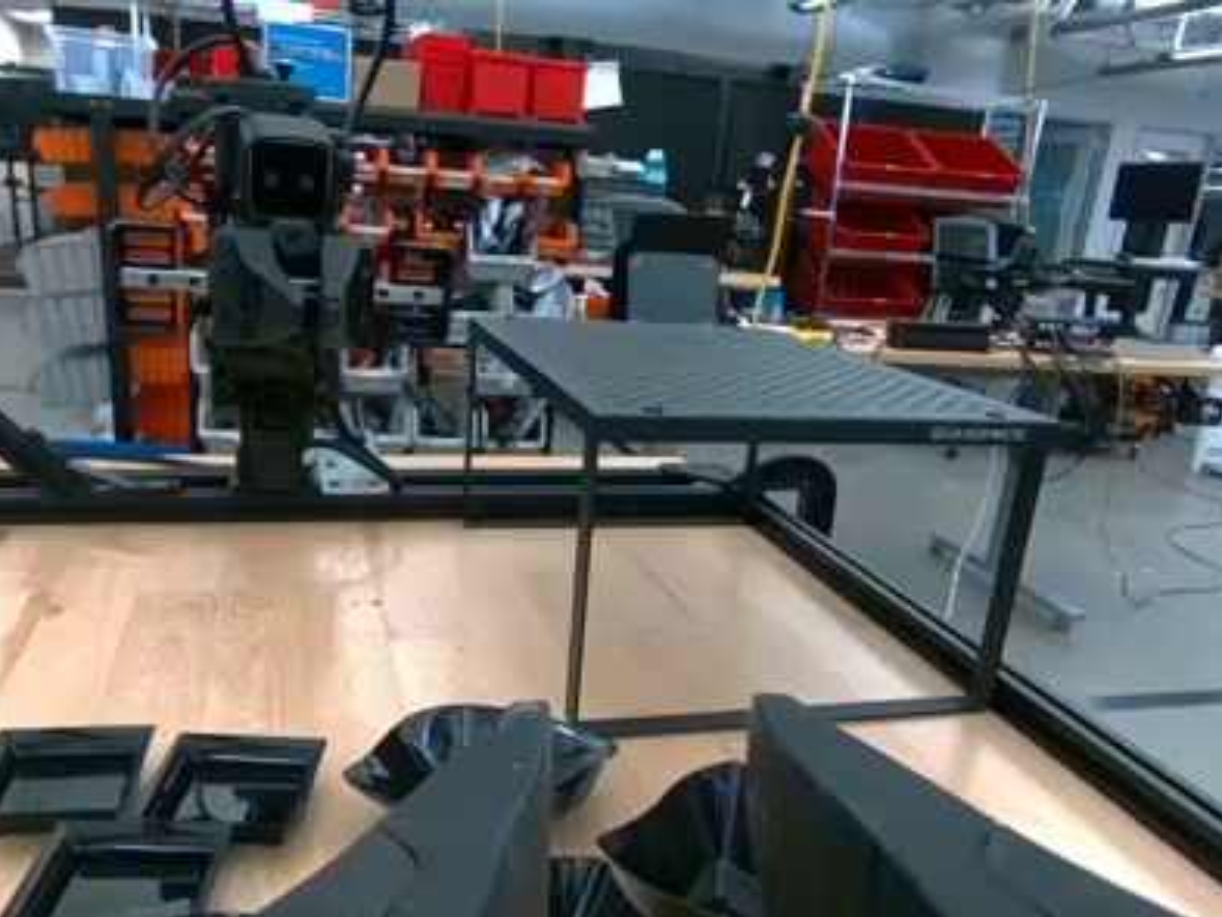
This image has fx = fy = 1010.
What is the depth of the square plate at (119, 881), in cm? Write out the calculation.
Actual size ≈ 6.3 cm
Edges: (23, 881), (212, 881)
Apparent size = 212 - 23 = 189 px
Depth = focal length · actual size / apparent size = 1010 · 6.3 / 189 = 33.7 cm
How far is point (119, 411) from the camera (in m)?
2.520
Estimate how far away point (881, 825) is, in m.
0.074
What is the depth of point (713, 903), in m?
0.342
